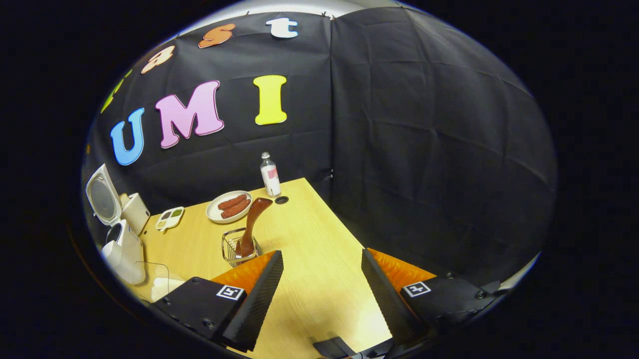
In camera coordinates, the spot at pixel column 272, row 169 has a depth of 584 millimeters.
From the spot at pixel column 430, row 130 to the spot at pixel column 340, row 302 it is 709 millimeters.
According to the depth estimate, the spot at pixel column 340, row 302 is 233 millimeters from the camera.
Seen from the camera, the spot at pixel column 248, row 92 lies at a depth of 601 millimeters.
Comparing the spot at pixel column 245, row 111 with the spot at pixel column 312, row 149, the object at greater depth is the spot at pixel column 312, row 149.
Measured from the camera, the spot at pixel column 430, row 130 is 509 millimeters away.
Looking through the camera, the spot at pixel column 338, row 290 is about 261 millimeters away.
